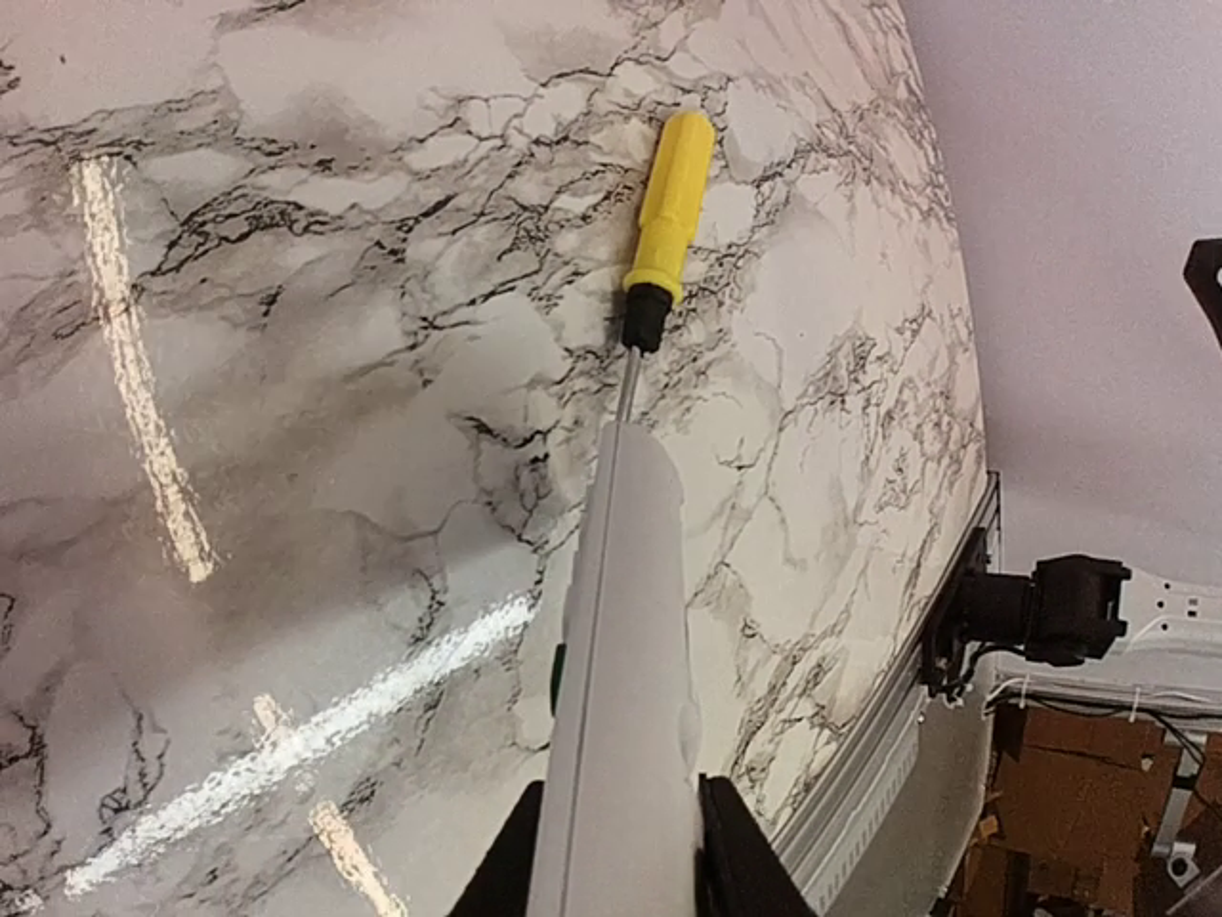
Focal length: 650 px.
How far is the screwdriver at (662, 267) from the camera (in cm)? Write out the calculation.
Physical size ≈ 1.5 cm
Opposite edges: (634, 261), (681, 271)
Size in pixels = √((681 − 634)² + (271 − 261)²) = 48 px
Distance from the camera = focal length × physical size ÷ size in pixels = 650 × 1.5 ÷ 48 = 20.3 cm
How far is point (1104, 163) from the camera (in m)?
0.451
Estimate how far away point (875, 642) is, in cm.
37.5
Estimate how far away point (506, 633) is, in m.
0.172
